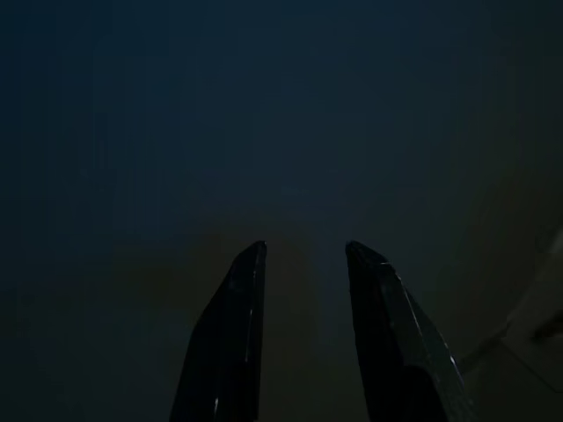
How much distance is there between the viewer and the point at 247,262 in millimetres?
94

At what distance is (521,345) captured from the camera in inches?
33.95

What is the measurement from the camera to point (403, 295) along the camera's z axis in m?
0.079

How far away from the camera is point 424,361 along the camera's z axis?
0.065 m

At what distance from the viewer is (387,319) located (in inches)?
2.88

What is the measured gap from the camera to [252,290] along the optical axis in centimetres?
8.3

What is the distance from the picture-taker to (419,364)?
0.064 m

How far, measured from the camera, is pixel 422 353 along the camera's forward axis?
66 mm
